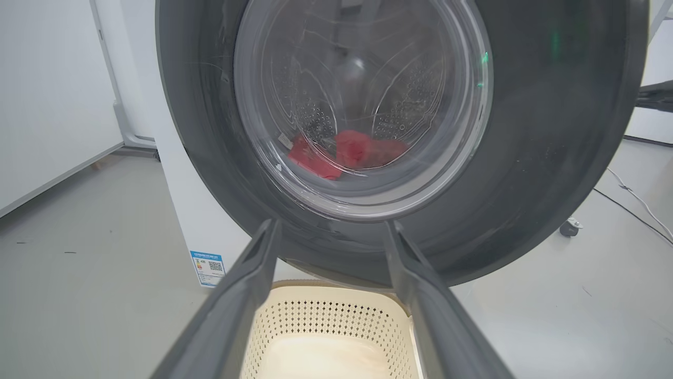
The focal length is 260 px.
Find the depth of pixel (469, 22). [cm] Reply in plain English. Looks like 28.8 cm.
Find the depth of pixel (127, 324). [cm] Reply in plain English. Looks like 50.7 cm.
Find the depth of pixel (61, 101). [cm] Reply in plain English. Looks like 74.5 cm.
Find the depth of pixel (70, 148). [cm] Reply in plain English. Looks like 80.7 cm.
Find the depth of pixel (221, 128). [cm] Reply in plain English. Looks like 36.3 cm.
Find the depth of pixel (169, 69). [cm] Reply in plain English. Looks like 31.4 cm.
how far away is pixel (70, 148) from pixel (127, 324)
[cm] Reply in plain English. I get 69.5 cm.
How far apart, point to point, are pixel (169, 69) and pixel (469, 22) in cm? Reply in plain English. The distance is about 36.8 cm.
